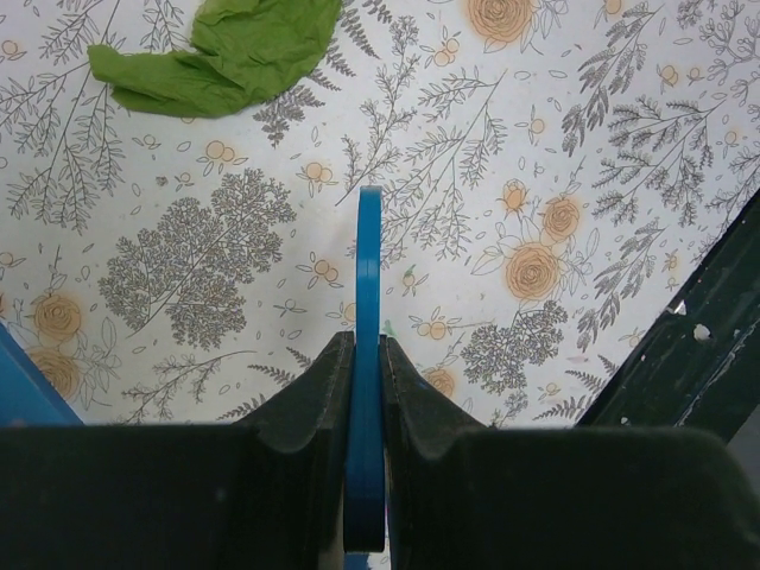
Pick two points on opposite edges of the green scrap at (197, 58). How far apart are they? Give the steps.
True span ≈ 12.3 cm
Edge pixels: (89, 58), (321, 58)
Span in the image = 321 - 89 = 232 px
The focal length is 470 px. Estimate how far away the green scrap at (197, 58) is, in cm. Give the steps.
Distance = focal length × true span / span in the image = 470 × 12.3 / 232 = 24.9 cm
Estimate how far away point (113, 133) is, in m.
0.269
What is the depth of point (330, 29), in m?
0.270
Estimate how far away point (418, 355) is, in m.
0.326
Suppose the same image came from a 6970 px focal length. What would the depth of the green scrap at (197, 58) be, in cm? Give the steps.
Distance = focal length × true span / span in the image = 6970 × 12.3 / 232 = 369.5 cm
